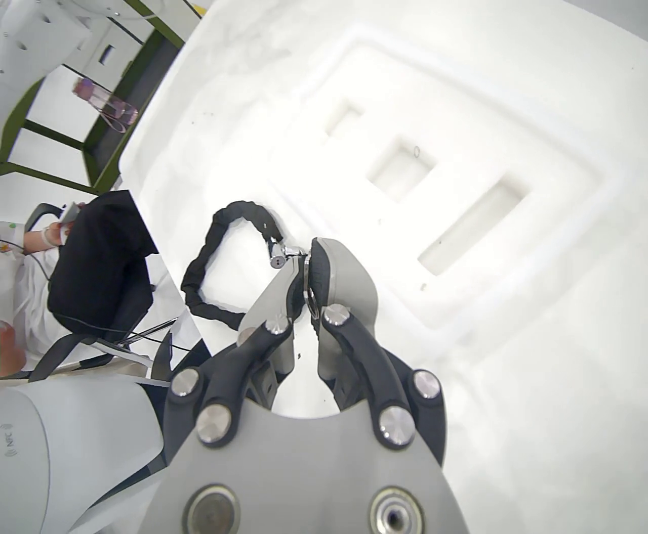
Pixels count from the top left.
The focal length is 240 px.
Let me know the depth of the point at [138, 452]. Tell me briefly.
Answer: 14.1 in from the camera.
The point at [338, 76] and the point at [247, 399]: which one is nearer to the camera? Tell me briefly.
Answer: That's the point at [247, 399].
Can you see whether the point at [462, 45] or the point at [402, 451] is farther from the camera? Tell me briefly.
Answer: The point at [462, 45] is the more distant one.
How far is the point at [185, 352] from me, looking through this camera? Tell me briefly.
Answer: The depth is 28.2 in.
